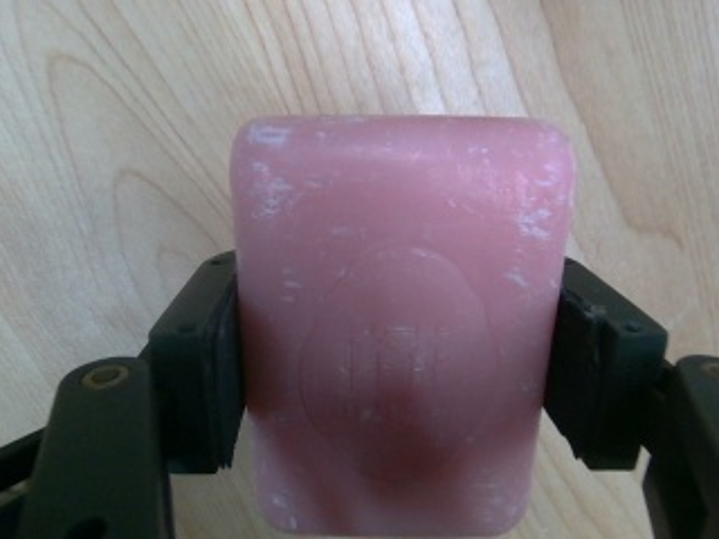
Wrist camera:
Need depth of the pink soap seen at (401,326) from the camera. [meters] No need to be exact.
0.06 meters.
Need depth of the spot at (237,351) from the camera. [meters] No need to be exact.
0.07 meters.
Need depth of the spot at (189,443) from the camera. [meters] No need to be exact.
0.06 meters.
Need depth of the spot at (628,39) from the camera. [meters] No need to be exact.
0.12 meters.
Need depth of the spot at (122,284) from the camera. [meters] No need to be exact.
0.13 meters.
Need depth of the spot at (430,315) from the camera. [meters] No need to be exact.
0.06 meters.
